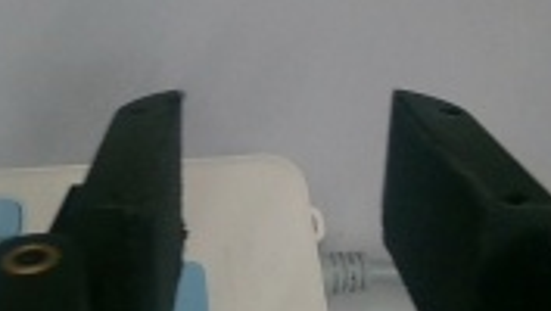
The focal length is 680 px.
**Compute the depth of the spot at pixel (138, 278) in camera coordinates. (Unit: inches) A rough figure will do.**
Approximately 3 inches.

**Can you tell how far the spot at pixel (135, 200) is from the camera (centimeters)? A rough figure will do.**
Maybe 8 centimeters.

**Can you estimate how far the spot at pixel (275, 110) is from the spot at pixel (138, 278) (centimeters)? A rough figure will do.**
approx 17 centimeters

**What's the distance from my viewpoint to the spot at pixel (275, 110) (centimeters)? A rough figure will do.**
I'd say 25 centimeters.

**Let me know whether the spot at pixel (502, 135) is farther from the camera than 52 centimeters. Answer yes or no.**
no

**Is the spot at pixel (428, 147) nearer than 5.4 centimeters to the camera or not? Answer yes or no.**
no

